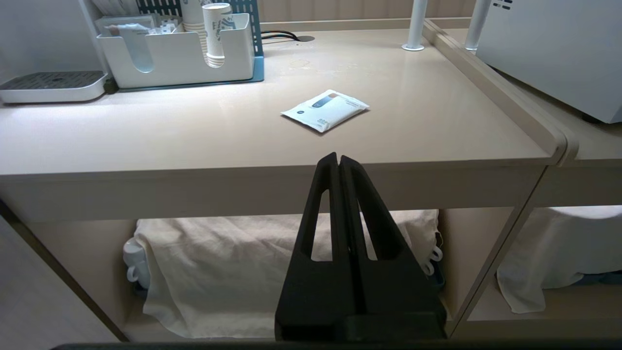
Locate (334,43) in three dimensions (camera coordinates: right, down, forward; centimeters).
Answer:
(6.5, -37.2, 86.4)

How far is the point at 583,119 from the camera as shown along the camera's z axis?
1.686ft

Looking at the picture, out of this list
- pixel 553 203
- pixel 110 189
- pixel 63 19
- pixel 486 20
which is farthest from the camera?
pixel 486 20

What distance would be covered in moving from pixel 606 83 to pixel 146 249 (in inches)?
35.99

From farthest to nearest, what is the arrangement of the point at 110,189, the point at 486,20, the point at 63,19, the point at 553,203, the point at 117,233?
the point at 117,233 → the point at 486,20 → the point at 63,19 → the point at 553,203 → the point at 110,189

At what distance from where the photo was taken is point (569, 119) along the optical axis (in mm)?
517

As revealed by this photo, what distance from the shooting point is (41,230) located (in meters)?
0.545

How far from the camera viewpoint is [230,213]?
1.610 feet

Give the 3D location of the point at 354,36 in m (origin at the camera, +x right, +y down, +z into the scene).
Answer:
(0.124, -0.412, 0.907)

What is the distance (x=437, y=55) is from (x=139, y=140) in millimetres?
677

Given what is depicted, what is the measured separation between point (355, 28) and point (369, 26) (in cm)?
4.2

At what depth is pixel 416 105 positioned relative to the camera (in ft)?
1.854

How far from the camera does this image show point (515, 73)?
619 mm

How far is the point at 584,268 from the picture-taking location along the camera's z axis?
764 mm

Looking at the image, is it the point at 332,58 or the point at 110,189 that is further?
the point at 332,58

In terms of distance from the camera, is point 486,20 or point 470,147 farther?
point 486,20

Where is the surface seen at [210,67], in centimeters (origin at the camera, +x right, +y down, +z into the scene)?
(-20.2, -22.7, 64.0)

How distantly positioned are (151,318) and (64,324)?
17.5 cm

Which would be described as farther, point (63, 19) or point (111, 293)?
point (111, 293)

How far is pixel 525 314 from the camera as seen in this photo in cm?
77.8

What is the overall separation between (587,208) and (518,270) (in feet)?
0.682

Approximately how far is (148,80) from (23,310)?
1.766 ft

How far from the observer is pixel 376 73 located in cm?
68.6
